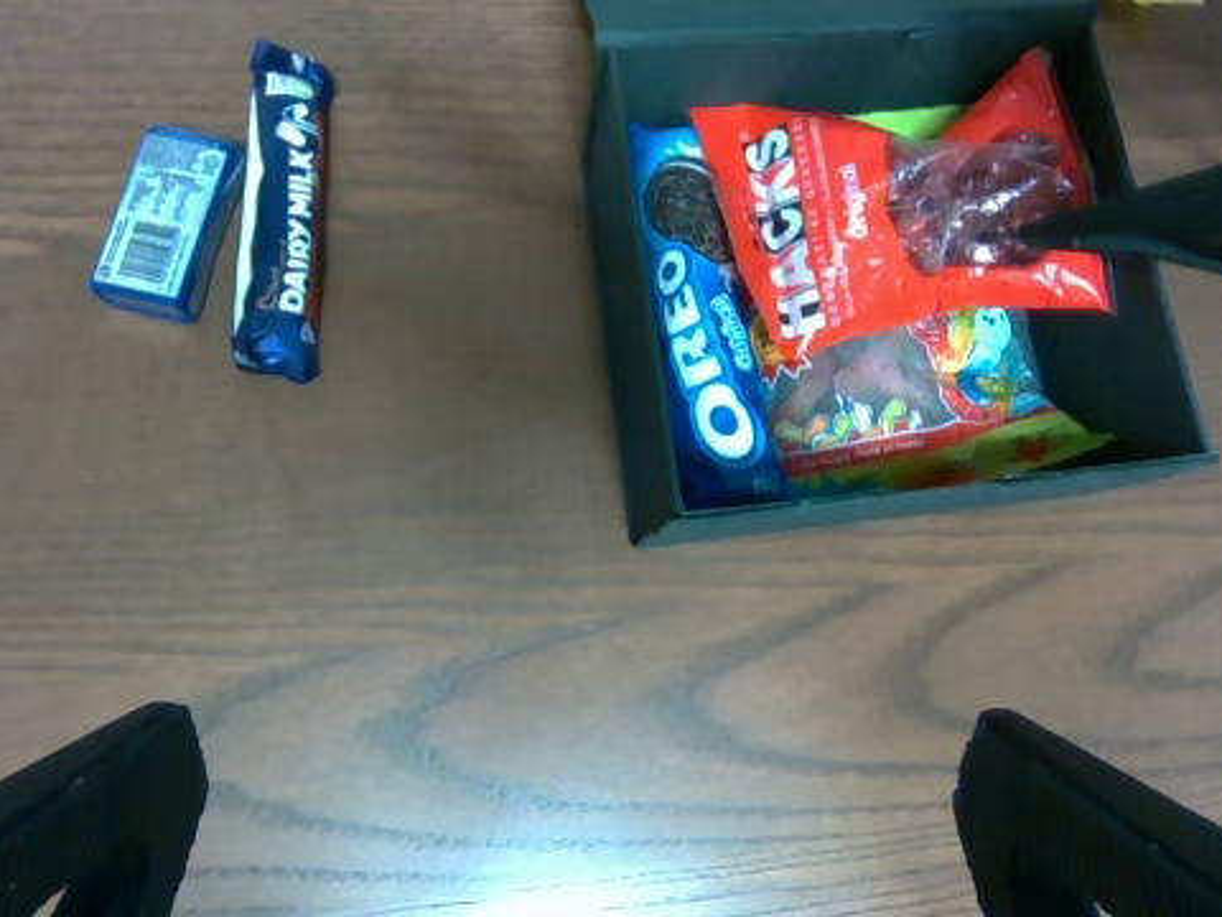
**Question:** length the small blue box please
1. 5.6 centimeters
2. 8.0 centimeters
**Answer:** 2

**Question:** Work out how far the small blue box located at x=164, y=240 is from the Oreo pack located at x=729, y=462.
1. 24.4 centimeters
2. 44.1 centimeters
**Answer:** 1

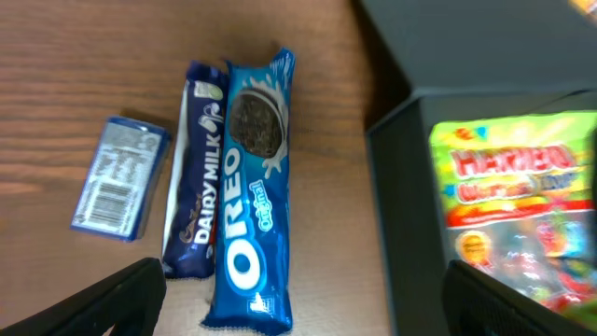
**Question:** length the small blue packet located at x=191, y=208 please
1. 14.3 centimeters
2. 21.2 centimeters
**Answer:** 1

